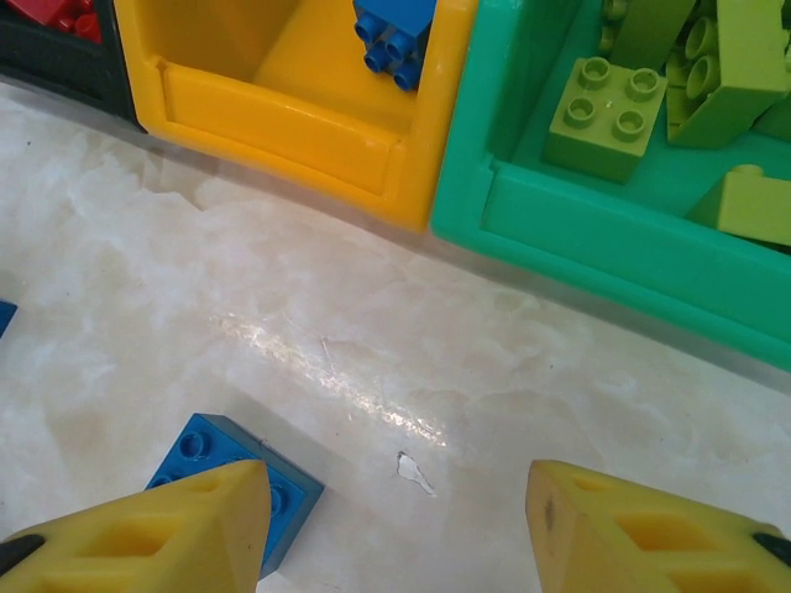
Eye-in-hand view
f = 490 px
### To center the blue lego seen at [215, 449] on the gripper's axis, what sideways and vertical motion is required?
left by 5.9 centimeters, down by 3.9 centimeters

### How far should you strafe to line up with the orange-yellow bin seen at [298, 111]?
left by 3.2 centimeters

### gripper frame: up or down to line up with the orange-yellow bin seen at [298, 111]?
up

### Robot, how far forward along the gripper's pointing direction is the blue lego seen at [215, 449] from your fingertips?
5.2 centimeters

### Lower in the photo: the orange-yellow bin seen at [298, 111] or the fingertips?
the fingertips

